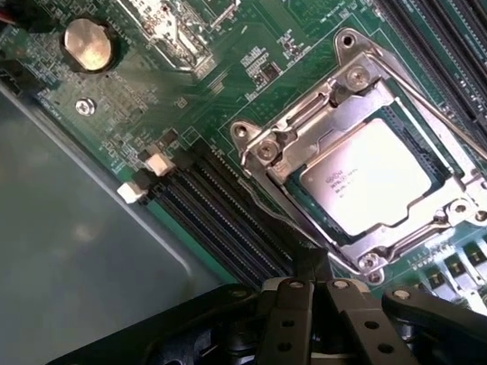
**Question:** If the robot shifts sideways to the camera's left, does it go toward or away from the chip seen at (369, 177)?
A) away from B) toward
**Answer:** A

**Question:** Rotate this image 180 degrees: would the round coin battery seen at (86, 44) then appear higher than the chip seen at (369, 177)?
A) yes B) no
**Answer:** B

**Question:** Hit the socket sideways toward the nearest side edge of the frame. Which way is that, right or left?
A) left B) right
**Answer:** B

